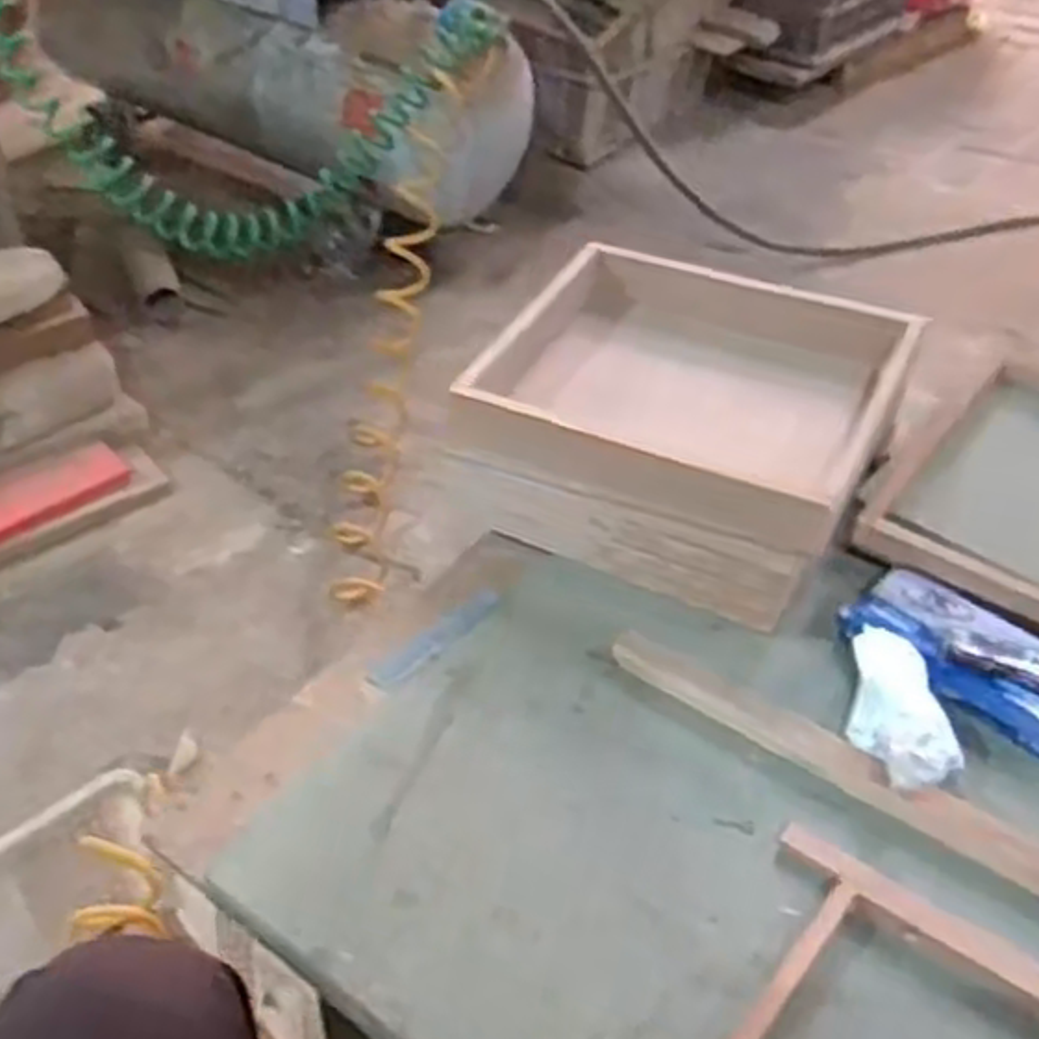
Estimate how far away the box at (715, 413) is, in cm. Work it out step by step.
Endpoints: (452, 382), (842, 528)
True size ≈ 26.2 cm
Apparent size = √((842 - 452)² + (528 - 382)²) = 416 px
Focal length ≈ 1170 px
Distance from the camera = focal length × true size / apparent size = 1170 × 26.2 / 416 = 73.7 cm
